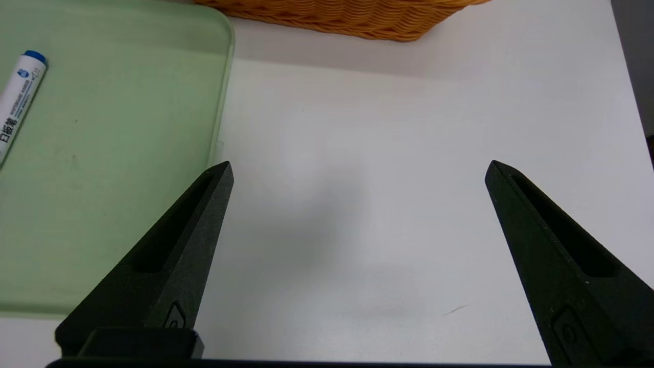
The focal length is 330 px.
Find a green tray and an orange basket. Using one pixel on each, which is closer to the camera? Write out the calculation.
Green tray: pixel (112, 151), depth ~ 26.3 cm
Orange basket: pixel (375, 19), depth ~ 29.2 cm
Compare the depths: 26.3 < 29.2
Closer to the camera: green tray
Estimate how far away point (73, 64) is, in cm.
28.3
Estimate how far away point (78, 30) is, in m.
0.294
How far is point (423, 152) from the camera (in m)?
0.294
